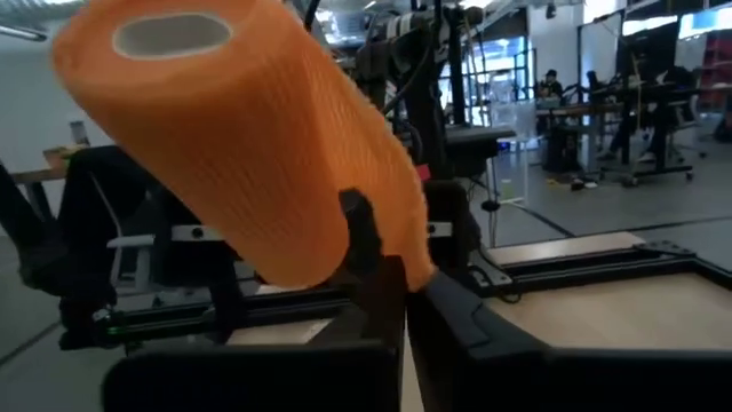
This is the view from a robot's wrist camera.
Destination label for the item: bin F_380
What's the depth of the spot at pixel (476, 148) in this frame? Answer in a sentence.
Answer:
Measured from the camera, the spot at pixel (476, 148) is 3.1 ft away.
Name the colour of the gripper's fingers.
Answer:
The gripper's fingers are black.
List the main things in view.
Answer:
Orange roll, black gripper, chairs, desks, people, black frame
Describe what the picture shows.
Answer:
A black gripper holds a textured orange roll in a workshop-like room, with a black-framed work surface, chairs and people at desks in the background.
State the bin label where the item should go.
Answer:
The item should go to bin F_380.
